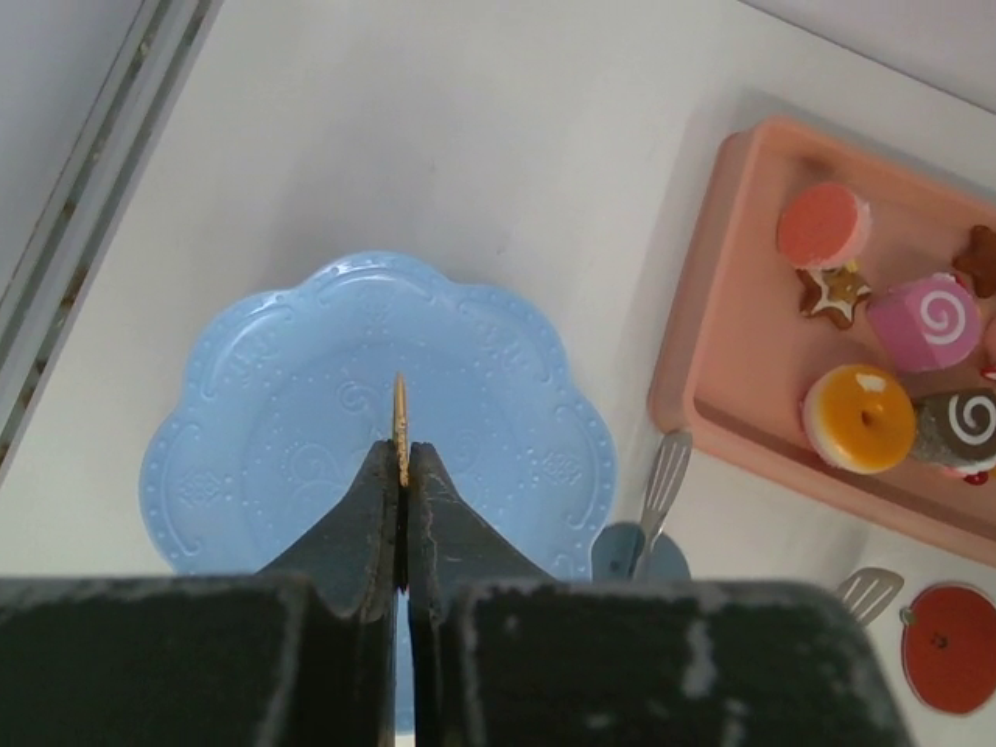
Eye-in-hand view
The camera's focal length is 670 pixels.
Q: If this photo were printed and then turned round through a full circle, which side would the orange-topped pastry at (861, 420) be on, left or right?
[A] left [B] right
A: B
Q: In a left-to-right scan of the image, is the orange-topped pastry met after or before the midpoint?
[A] after [B] before
A: A
